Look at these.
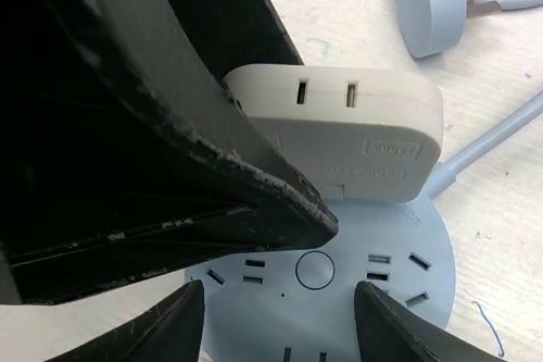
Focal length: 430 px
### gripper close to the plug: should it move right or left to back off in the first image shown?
Left

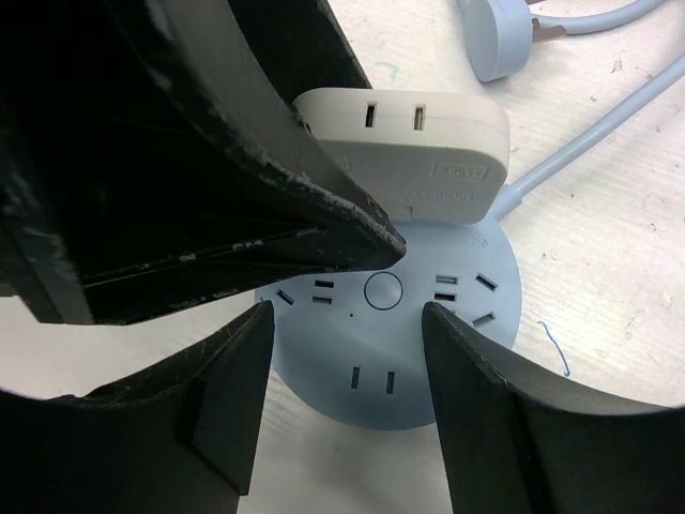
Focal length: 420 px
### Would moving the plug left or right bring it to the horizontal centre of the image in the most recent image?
Left

